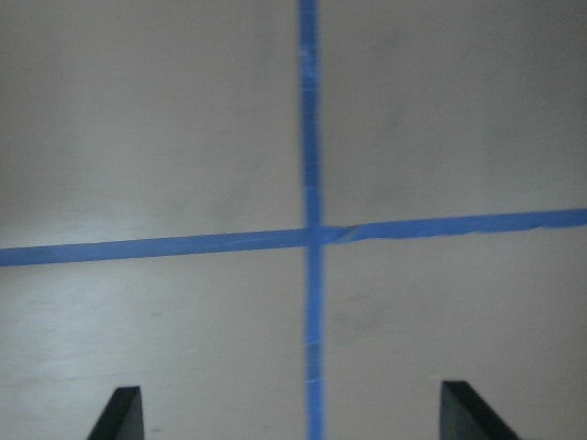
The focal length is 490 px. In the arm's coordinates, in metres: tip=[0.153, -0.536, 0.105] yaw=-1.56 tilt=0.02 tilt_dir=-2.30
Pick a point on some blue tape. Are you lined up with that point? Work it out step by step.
Blue tape: pixel (63, 254)
Where the gripper would land: (271, 299)
Offset right in the image: about -0.112 m
Offset up in the image: about 0.030 m
Image right, in the arm's axes = (cos(yaw), sin(yaw)) = (cos(-1.56), sin(-1.56)) = (0.011, -1.000)
Image up, in the arm's axes = (-sin(yaw), cos(yaw)) = (1.000, 0.011)
Move = offset right * image right + offset up * image up = -0.112 * (0.011, -1.000) + 0.030 * (1.000, 0.011) = (0.029, 0.112) m
New position = tip + move = (0.153, -0.536) + (0.029, 0.112) = (0.182, -0.424) m
Length of the move = sqrt(0.029^2 + 0.112^2) = 0.116 m
Lined up (within 0.02 m)? 0.116 >= 0.02, so no
